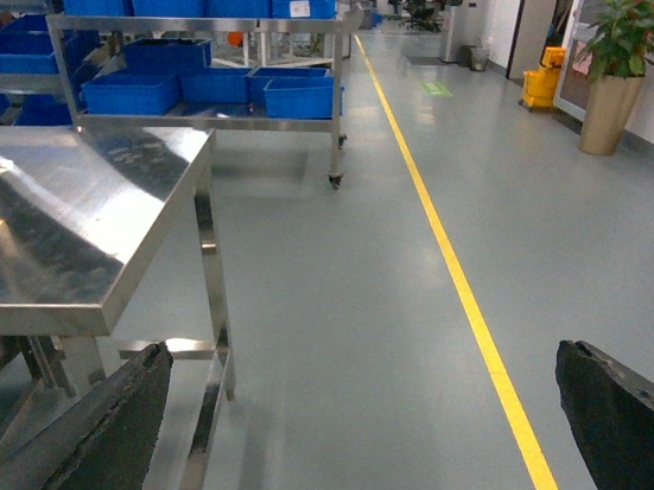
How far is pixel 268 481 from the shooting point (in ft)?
3.740

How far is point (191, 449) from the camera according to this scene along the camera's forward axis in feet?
3.273

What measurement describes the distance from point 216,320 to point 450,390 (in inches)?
28.36

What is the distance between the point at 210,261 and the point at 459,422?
0.809 metres

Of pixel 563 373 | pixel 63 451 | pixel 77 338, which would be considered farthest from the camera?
pixel 77 338

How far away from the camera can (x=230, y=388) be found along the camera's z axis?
4.426ft

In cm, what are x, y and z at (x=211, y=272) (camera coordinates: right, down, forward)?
(-27.6, 6.6, 113.6)

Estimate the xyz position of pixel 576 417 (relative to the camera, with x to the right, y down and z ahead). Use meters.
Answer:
(0.049, 0.034, 0.094)

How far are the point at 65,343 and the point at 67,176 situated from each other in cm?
38.2

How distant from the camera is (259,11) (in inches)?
98.21

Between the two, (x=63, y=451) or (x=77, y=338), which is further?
(x=77, y=338)

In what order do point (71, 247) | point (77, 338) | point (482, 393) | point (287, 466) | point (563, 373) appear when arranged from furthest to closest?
point (482, 393), point (287, 466), point (71, 247), point (77, 338), point (563, 373)

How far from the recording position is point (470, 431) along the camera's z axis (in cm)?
128.9

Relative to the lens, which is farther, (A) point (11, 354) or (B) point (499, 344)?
(B) point (499, 344)

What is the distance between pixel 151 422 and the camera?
0.088 m

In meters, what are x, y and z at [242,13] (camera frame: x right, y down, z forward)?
(-0.440, -1.206, 2.495)

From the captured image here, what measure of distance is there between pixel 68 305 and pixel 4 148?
0.594 meters

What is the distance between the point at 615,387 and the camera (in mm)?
85

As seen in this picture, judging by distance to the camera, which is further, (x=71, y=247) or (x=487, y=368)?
(x=487, y=368)

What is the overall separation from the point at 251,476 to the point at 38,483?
1222 millimetres

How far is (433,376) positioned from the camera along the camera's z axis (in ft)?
4.804

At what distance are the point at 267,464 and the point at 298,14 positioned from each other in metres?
2.219

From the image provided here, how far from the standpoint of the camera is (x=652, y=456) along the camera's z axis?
0.076 metres
